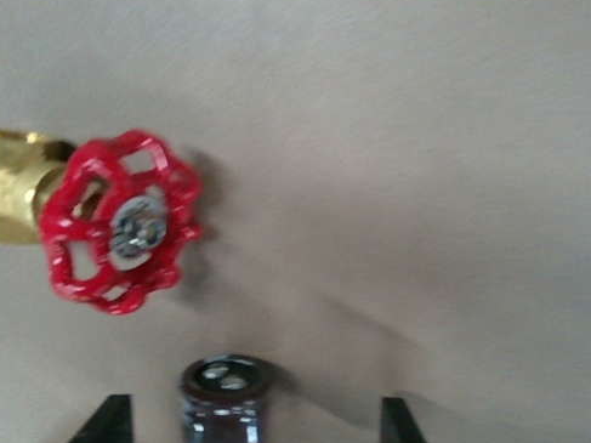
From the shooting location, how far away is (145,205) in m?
0.13

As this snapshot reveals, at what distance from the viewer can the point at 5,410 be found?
0.624 feet

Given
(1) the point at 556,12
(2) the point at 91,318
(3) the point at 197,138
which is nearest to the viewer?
(1) the point at 556,12

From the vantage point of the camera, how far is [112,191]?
0.383 ft

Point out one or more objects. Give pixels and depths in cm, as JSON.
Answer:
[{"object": "red valve", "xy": [121, 221], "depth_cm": 12.2}]

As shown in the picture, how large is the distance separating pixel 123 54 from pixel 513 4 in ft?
0.37

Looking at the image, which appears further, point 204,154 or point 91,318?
point 91,318

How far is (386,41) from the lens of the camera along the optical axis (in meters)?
0.13

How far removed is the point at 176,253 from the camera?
141 millimetres

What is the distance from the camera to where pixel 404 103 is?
13.6 cm

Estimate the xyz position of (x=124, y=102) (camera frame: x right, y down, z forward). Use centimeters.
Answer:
(-5.5, -3.8, 15.2)

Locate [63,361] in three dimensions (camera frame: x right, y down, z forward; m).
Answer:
(-0.091, 0.055, 0.179)

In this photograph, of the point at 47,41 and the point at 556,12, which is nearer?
the point at 556,12

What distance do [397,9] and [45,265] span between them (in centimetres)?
14.7

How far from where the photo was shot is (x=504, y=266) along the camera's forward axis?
139 mm

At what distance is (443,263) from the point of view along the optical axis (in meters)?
0.14

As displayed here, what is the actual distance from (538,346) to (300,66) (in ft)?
0.36

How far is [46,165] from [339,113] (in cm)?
8.9
